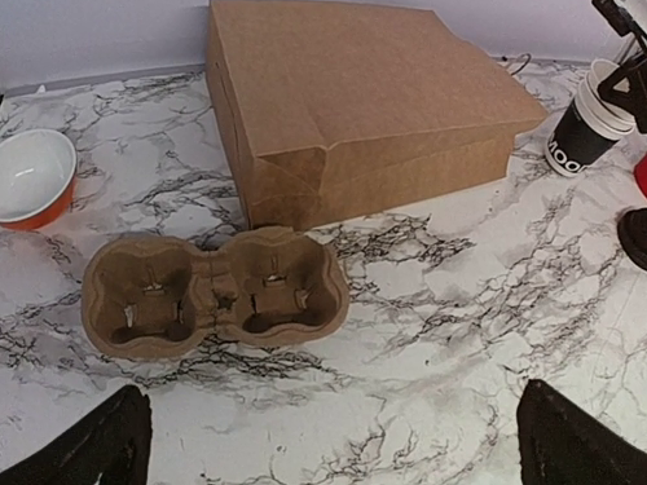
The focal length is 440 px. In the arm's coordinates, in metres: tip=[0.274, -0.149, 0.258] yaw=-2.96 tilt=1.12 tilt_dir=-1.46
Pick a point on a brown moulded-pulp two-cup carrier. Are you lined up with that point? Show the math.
Brown moulded-pulp two-cup carrier: pixel (271, 290)
Where the gripper would land if lowered straight down: (285, 462)
Gap right in the image ≈ -0.017 m
Gap up in the image ≈ 0.150 m
Image right, in the arm's axes = (cos(yaw), sin(yaw)) = (cos(-2.96), sin(-2.96)) = (-0.984, -0.181)
Image up, in the arm's axes = (-sin(yaw), cos(yaw)) = (0.181, -0.984)
Move = gap right × image right + gap up × image up = -0.017 × (-0.984, -0.181) + 0.150 × (0.181, -0.984) = (0.044, -0.145) m
Target = tip + move = (0.274, -0.149) + (0.044, -0.145) = (0.318, -0.294) m
Length of the move = √(0.044² + (-0.145)²) = 0.152 m
Lined up (within 0.02 m)? 0.152 ≥ 0.02, so no
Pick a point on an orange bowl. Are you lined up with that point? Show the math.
Orange bowl: pixel (26, 177)
Where the gripper would land if lowered straight down: (285, 462)
Gap right in the image ≈ -0.290 m
Gap up in the image ≈ 0.233 m
Image right, in the arm's axes = (cos(yaw), sin(yaw)) = (cos(-2.96), sin(-2.96)) = (-0.984, -0.181)
Image up, in the arm's axes = (-sin(yaw), cos(yaw)) = (0.181, -0.984)
Move = gap right × image right + gap up × image up = -0.290 × (-0.984, -0.181) + 0.233 × (0.181, -0.984) = (0.328, -0.177) m
Target = tip + move = (0.274, -0.149) + (0.328, -0.177) = (0.602, -0.326) m
Length of the move = √(0.328² + (-0.177)²) = 0.373 m
Lined up (within 0.02 m)? 0.373 ≥ 0.02, so no
